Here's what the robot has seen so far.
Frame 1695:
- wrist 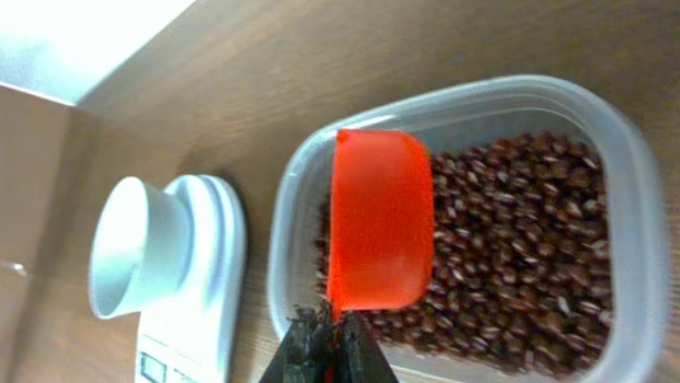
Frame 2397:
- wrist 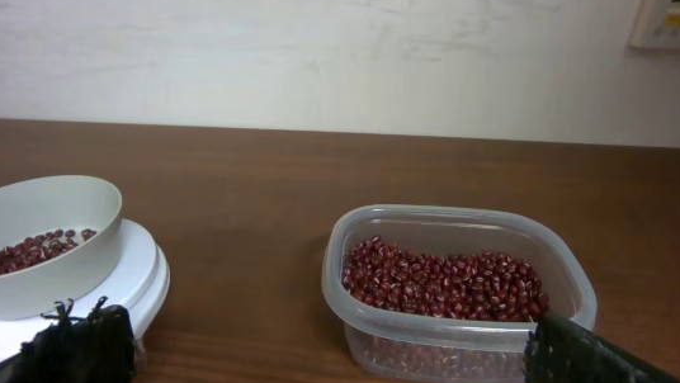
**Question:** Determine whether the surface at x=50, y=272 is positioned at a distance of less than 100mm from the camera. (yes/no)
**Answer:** no

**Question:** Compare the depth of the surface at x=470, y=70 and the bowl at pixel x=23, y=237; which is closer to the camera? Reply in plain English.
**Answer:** Of the surface at x=470, y=70 and the bowl at pixel x=23, y=237, the lower depth value goes to the bowl at pixel x=23, y=237.

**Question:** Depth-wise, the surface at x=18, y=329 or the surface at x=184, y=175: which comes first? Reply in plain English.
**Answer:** Between the surface at x=184, y=175 and the surface at x=18, y=329, the nearer to the camera turns out to be the surface at x=18, y=329.

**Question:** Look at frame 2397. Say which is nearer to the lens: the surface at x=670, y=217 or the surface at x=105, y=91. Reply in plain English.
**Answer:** Between the surface at x=105, y=91 and the surface at x=670, y=217, the nearer to the camera turns out to be the surface at x=670, y=217.

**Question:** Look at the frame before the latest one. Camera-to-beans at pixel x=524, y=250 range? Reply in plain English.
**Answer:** The estimated depth of the beans at pixel x=524, y=250 from the camera is 162mm.

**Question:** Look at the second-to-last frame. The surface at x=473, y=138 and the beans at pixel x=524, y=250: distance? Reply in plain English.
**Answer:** The surface at x=473, y=138 and the beans at pixel x=524, y=250 sit about 51mm from each other.

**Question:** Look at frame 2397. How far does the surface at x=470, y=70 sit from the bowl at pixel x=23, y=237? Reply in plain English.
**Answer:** The straight-line distance between the bowl at pixel x=23, y=237 and the surface at x=470, y=70 is 539mm.

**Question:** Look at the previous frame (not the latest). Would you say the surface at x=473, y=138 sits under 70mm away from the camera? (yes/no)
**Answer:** no

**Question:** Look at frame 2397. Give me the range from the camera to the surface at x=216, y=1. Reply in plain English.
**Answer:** The surface at x=216, y=1 appears at a camera distance of 550mm.

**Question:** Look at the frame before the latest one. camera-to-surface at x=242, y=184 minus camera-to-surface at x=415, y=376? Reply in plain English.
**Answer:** The difference in camera distance, the surface at x=242, y=184 minus the surface at x=415, y=376, is 222mm.

